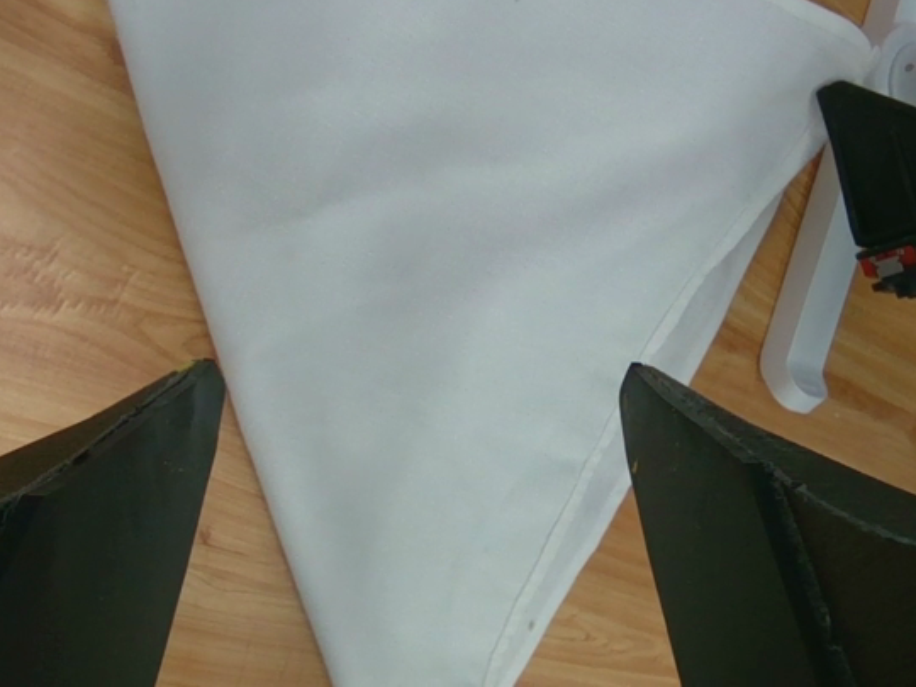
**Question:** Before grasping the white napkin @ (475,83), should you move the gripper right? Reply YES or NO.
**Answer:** YES

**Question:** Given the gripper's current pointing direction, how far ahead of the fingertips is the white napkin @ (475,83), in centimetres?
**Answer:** Approx. 19 cm

